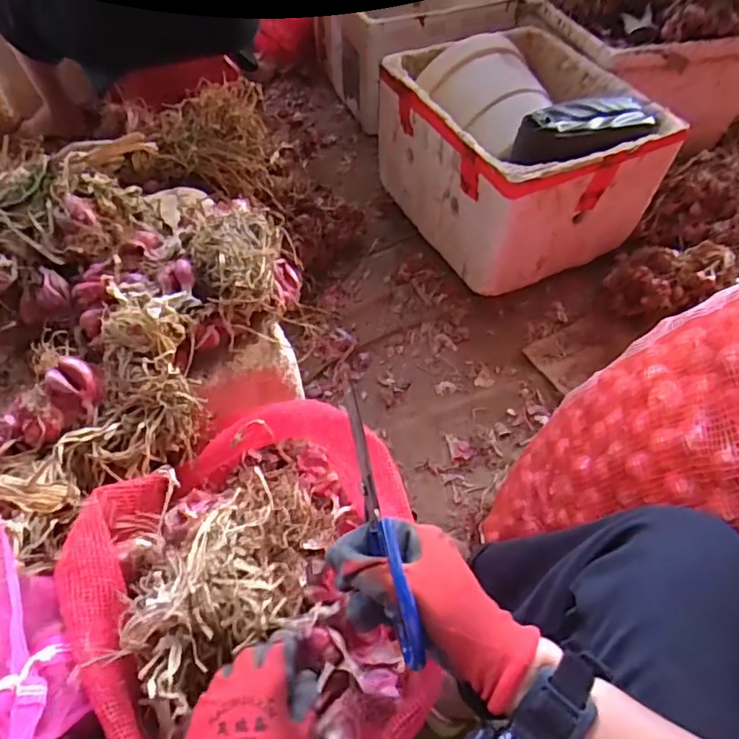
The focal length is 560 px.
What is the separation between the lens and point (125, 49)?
1.293 metres

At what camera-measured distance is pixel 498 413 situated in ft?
3.455

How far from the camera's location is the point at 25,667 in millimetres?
388

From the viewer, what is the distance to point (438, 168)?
3.758 feet

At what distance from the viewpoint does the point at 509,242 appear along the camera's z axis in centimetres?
105.0

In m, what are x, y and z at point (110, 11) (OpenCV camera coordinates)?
(-0.567, -0.783, 1.232)

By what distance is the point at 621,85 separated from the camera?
1.165 metres

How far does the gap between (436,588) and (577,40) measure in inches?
51.81

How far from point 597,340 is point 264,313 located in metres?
0.747

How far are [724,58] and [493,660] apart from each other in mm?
1550

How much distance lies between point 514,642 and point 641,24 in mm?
1373

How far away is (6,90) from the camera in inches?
64.85

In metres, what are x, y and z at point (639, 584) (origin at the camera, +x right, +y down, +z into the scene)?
(0.188, 0.150, 0.392)

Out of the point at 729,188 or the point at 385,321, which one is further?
the point at 729,188

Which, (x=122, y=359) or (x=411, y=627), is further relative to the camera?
(x=122, y=359)

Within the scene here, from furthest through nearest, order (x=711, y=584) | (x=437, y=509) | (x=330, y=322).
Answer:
(x=330, y=322) > (x=437, y=509) > (x=711, y=584)

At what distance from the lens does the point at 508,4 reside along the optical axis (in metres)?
1.437

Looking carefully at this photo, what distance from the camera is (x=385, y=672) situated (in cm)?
47.8

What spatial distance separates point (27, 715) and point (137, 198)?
1.998ft

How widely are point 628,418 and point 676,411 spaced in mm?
81

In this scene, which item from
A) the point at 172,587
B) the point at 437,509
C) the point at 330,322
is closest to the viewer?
the point at 172,587

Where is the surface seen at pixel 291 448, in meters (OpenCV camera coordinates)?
(-0.084, 0.085, 0.608)

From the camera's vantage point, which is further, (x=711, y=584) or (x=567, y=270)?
(x=567, y=270)
